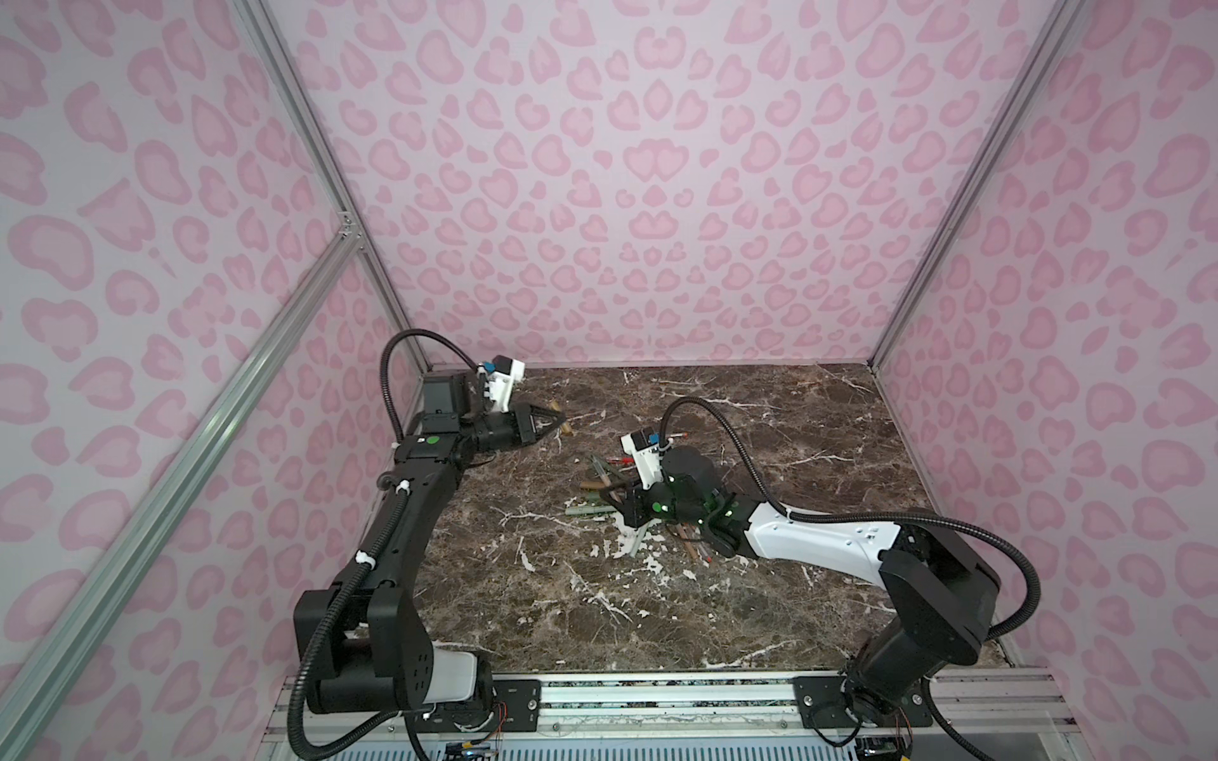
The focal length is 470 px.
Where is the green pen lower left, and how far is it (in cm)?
(583, 509), 96.3 cm
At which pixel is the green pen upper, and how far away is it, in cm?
(631, 480), 75.4 cm
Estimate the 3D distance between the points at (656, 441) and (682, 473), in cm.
10.2
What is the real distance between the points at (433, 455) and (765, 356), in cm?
93.1
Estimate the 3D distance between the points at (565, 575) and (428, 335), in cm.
49.3
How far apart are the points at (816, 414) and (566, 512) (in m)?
0.626
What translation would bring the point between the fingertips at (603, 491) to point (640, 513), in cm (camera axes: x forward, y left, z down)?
-8.4, -6.1, 1.9
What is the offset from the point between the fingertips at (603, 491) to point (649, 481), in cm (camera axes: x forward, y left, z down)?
-7.4, -7.5, -2.8
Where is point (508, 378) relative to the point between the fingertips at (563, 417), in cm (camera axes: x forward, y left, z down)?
-4.9, 7.9, -6.2
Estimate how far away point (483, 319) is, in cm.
116.3
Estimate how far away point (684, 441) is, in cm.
107.9
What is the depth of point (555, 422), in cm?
77.1
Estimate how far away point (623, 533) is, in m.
0.939
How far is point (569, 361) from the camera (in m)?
1.266
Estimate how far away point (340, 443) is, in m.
0.941
